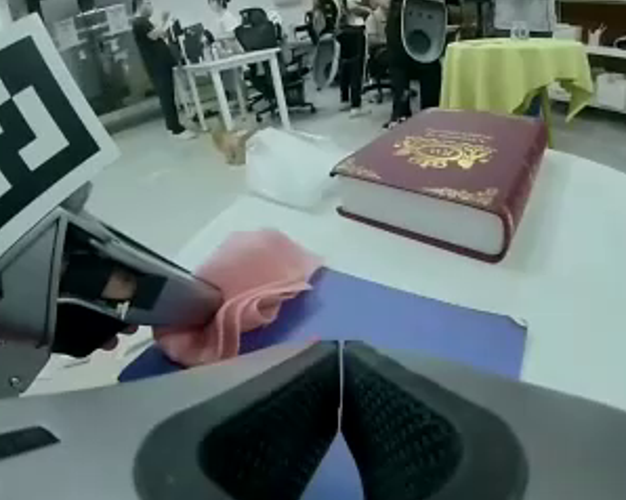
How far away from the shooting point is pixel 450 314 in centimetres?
19.0

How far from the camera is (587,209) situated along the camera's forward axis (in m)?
0.232

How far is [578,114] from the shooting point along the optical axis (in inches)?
75.35

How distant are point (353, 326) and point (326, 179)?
6.83 inches

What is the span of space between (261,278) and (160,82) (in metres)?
3.799

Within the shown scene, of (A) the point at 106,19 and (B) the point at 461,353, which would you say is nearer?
(B) the point at 461,353

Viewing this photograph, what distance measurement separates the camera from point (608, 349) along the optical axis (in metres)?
0.143

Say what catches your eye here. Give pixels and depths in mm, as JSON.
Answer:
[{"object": "cloth", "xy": [246, 286], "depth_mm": 220}, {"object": "blue book", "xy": [404, 328], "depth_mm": 191}]

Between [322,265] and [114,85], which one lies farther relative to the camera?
[114,85]

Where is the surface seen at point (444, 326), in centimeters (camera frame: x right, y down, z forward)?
(7.8, 4.8, 18.4)

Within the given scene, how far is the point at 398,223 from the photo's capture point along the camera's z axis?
0.867ft

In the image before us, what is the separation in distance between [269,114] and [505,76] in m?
2.946

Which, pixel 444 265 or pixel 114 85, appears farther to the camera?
pixel 114 85

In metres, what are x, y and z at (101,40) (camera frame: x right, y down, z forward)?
(-3.645, -3.285, 4.121)

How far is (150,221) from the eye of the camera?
182.8 cm

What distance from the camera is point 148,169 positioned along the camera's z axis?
8.582 feet

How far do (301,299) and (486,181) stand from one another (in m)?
0.166

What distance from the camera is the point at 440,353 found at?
172 mm
